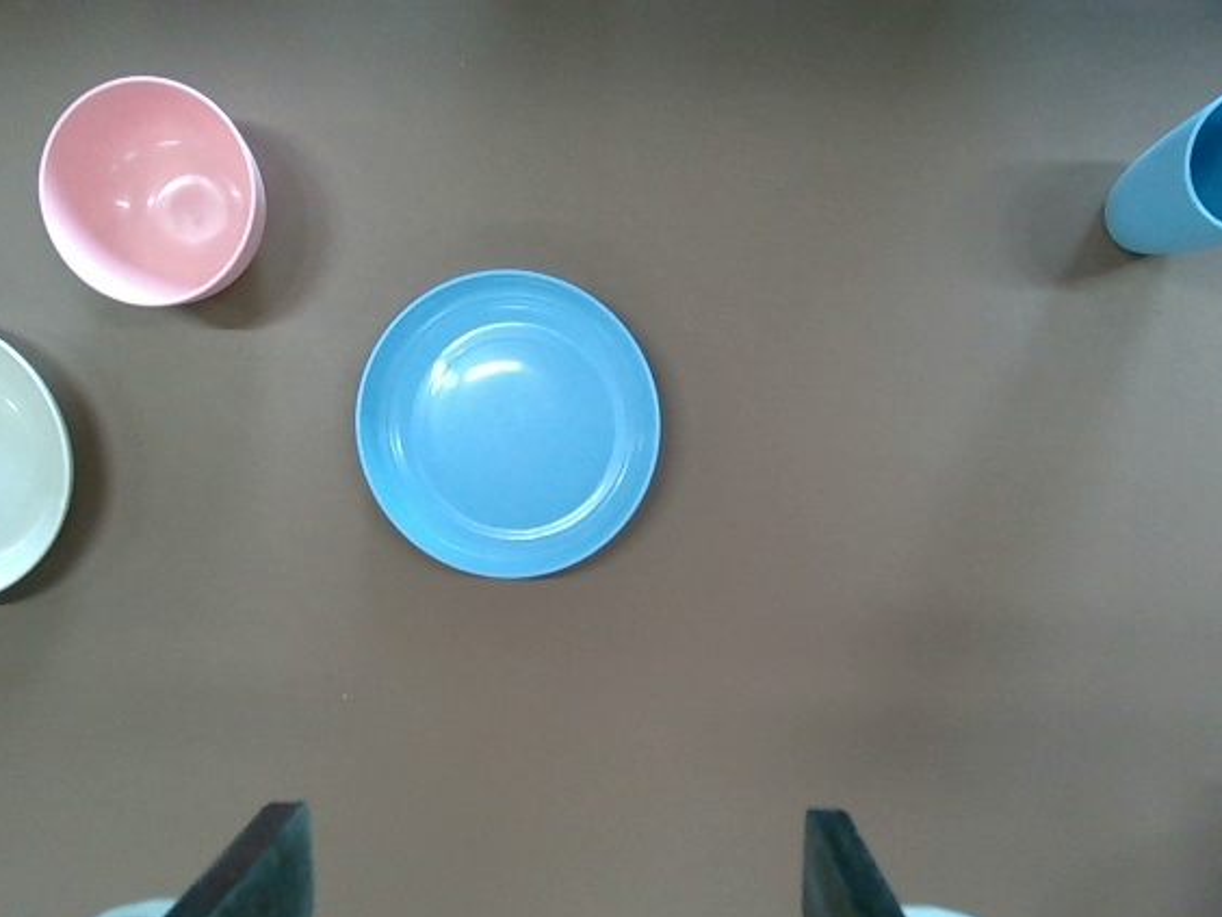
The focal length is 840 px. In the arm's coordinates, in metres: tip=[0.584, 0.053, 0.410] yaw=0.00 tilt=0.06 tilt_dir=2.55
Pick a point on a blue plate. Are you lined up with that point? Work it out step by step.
Blue plate: at (508, 406)
Spot straight below the gripper: (630, 561)
Error right in the picture ≈ -0.081 m
Error up in the picture ≈ 0.106 m
Picture right, in the arm's axes = (cos(yaw), sin(yaw)) = (cos(0.00), sin(0.00)) = (1.000, 0.000)
Picture up, in the arm's axes = (-sin(yaw), cos(yaw)) = (0.000, 1.000)
Move = error right × picture right + error up × picture up = -0.081 × (1.000, 0.000) + 0.106 × (0.000, 1.000) = (-0.081, 0.106) m
Target = tip + move = (0.584, 0.053) + (-0.081, 0.106) = (0.503, 0.159) m
Distance to move = √((-0.081)² + 0.106²) = 0.133 m
Lined up (within 0.02 m)? 0.133 ≥ 0.02, so no
